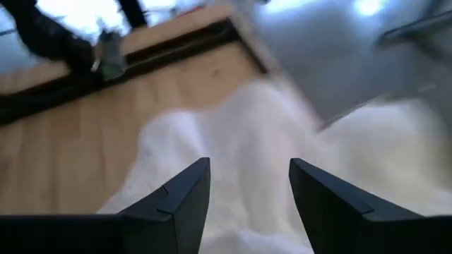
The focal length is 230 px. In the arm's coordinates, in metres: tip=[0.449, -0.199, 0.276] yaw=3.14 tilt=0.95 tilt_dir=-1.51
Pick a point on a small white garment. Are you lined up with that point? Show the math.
Small white garment: at (253, 132)
Where the gripper would land, going straight down: (251, 242)
Offset right in the image ≈ 0.013 m
Offset up in the image ≈ 0.184 m
Image right, in the arm's axes = (cos(yaw), sin(yaw)) = (cos(3.14), sin(3.14)) = (-1.000, 0.002)
Image up, in the arm's axes = (-sin(yaw), cos(yaw)) = (-0.002, -1.000)
Move = offset right × image right + offset up × image up = 0.013 × (-1.000, 0.002) + 0.184 × (-0.002, -1.000) = (-0.013, -0.184) m
Goal = tip + move = (0.449, -0.199) + (-0.013, -0.184) = (0.436, -0.383) m
Length of the move = √((-0.013)² + (-0.184)²) = 0.184 m
Lined up (within 0.02 m)? 0.184 ≥ 0.02, so no
